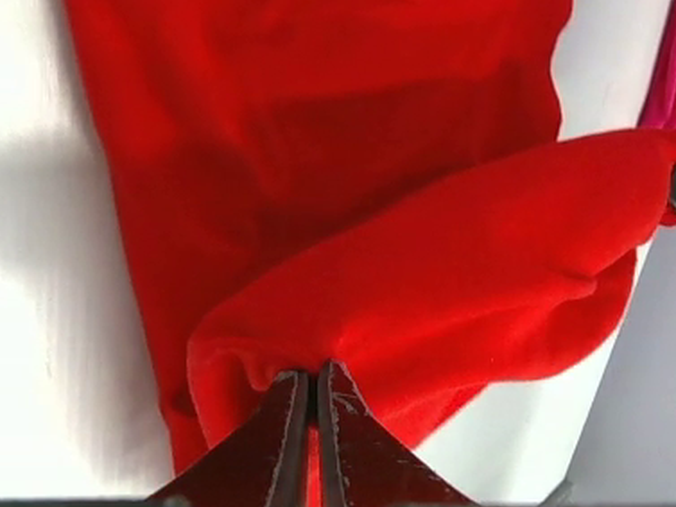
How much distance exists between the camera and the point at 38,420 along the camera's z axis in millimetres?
186

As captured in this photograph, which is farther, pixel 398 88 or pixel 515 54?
pixel 515 54

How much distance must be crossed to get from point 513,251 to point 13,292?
13.8 centimetres

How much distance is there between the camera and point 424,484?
0.085 metres

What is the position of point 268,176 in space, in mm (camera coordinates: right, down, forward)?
(-21, -21, 204)

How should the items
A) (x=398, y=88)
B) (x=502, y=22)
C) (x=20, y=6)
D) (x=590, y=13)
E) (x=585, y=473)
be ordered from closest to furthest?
(x=20, y=6)
(x=398, y=88)
(x=502, y=22)
(x=590, y=13)
(x=585, y=473)

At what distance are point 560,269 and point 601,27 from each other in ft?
0.809

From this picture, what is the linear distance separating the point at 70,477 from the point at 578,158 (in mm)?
190

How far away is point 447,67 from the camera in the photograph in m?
0.263

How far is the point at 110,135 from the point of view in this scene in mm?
170

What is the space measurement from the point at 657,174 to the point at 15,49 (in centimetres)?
21.7

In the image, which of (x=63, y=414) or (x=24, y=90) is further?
(x=63, y=414)

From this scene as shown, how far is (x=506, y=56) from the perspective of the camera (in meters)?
0.295

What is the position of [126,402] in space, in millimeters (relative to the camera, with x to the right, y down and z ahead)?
(-64, 45, 209)

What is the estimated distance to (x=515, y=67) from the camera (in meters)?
0.301

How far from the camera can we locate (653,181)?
0.861 feet

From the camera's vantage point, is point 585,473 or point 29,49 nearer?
point 29,49

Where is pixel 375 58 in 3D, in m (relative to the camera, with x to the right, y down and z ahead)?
(0.011, -0.061, 0.230)

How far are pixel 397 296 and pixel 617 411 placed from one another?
29.83 inches

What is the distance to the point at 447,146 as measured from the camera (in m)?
0.265

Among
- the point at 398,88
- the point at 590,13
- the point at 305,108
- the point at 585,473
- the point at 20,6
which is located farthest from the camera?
the point at 585,473

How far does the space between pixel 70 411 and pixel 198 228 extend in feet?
0.203

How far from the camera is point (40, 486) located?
0.195 metres
